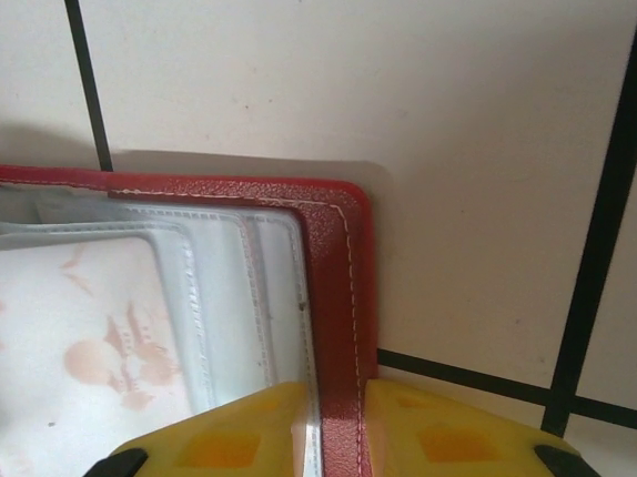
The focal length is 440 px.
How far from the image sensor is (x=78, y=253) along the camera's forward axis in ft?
0.288

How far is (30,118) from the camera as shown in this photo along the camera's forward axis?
10.6cm

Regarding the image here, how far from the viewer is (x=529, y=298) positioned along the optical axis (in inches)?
2.81

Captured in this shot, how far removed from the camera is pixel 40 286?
8.8cm

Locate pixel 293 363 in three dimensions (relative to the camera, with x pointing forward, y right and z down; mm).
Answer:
(90, -5, 26)

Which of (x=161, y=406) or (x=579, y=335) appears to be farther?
(x=161, y=406)

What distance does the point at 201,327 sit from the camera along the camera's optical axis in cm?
9.6

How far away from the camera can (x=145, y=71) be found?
0.285 ft

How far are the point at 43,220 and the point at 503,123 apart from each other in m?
0.100

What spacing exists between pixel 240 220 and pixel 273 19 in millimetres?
35

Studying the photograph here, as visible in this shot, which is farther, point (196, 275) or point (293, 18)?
point (196, 275)

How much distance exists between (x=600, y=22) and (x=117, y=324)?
10.1 centimetres

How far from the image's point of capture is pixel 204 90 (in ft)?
0.272

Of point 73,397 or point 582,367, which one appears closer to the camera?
point 582,367

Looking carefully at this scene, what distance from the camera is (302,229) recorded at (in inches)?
3.14

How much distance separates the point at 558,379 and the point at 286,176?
0.197 feet

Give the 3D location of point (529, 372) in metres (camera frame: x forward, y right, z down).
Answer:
(0.076, 0.037, 0.024)

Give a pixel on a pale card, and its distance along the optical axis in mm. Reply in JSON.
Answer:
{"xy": [74, 349], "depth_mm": 96}
